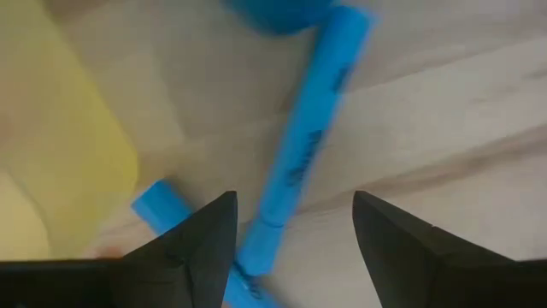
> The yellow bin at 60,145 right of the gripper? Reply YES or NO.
NO
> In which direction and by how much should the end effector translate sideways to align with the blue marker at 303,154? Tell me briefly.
Maybe 0.3 centimetres right.
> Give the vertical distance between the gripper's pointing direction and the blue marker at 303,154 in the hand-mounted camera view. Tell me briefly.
Move 1.5 centimetres up.
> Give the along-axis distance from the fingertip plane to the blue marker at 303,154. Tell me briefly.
I'd say 1.5 centimetres.
